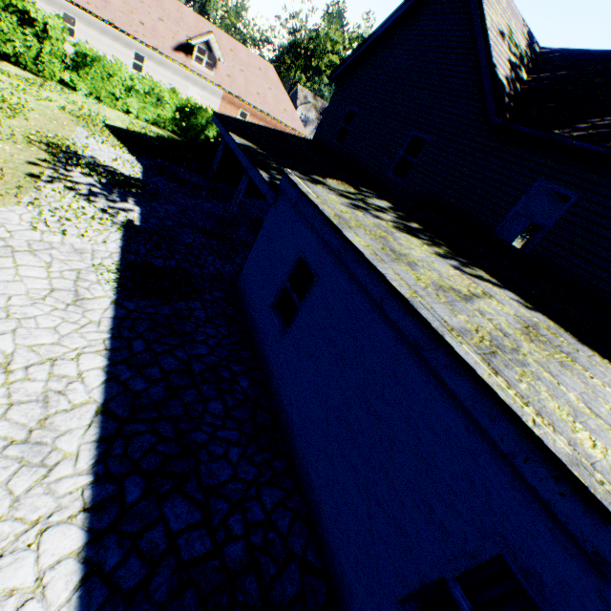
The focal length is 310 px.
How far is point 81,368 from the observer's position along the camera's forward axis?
4.75m

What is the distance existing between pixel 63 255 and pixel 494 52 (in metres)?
12.1

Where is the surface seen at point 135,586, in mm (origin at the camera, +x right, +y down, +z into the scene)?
(-1775, 2928, 3182)

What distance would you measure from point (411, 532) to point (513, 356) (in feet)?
7.15

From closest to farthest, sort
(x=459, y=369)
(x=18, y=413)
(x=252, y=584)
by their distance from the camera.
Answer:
(x=459, y=369), (x=252, y=584), (x=18, y=413)

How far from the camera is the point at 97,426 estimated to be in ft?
13.8

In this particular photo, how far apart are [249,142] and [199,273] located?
18.3 feet

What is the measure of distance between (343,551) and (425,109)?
1243cm

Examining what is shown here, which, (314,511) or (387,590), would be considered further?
(314,511)

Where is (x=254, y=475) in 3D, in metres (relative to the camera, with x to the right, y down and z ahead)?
(-0.79, 2.62, 4.70)

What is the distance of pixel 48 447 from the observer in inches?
148

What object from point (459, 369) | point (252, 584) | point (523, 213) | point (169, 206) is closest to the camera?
point (459, 369)

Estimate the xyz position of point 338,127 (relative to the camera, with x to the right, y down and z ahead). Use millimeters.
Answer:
(1582, -8551, 14672)

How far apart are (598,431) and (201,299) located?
284 inches

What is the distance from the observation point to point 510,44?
975 centimetres

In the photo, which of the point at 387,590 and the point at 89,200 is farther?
the point at 89,200

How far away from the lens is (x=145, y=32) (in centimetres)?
2675

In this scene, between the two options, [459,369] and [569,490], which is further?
[459,369]

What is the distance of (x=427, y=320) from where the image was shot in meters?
3.37

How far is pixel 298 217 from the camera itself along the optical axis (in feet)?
20.9

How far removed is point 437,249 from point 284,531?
5.17 metres

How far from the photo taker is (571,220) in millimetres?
6672

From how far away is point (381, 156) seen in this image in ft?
39.1
